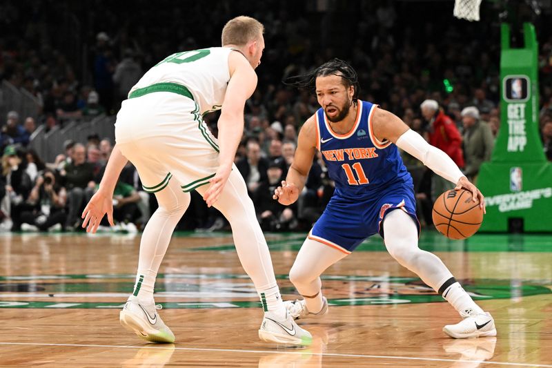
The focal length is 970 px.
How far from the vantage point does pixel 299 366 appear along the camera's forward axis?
14.5ft

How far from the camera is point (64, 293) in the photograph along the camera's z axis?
7402 millimetres

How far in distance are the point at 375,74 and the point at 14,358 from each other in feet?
56.1

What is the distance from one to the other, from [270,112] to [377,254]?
9.37 m

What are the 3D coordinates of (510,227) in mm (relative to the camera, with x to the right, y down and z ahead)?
(3514, 650, 14461)

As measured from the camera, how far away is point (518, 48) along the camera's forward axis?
14.5m

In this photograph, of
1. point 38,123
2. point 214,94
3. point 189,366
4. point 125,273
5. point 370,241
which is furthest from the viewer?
point 38,123

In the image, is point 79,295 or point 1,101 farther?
point 1,101

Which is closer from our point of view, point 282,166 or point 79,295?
point 79,295

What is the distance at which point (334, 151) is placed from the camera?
5.78 meters

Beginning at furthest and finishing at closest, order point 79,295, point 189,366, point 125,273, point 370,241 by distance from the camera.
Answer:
point 370,241
point 125,273
point 79,295
point 189,366

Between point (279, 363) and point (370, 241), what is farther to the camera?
point (370, 241)

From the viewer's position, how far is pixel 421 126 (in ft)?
53.2

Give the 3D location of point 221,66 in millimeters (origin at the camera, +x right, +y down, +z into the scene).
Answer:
(-296, -632, 5211)

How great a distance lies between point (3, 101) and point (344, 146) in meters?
18.3

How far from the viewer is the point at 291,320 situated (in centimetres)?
506

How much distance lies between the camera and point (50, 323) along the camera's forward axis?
5.83 metres

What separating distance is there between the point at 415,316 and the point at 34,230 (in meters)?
11.4

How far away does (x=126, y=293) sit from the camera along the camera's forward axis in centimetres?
741

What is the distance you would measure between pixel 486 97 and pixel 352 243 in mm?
14108

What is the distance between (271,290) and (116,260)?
18.3 feet

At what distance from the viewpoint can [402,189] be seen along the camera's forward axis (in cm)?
589

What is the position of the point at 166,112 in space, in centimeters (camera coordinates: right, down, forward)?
(-57, -37, 506)
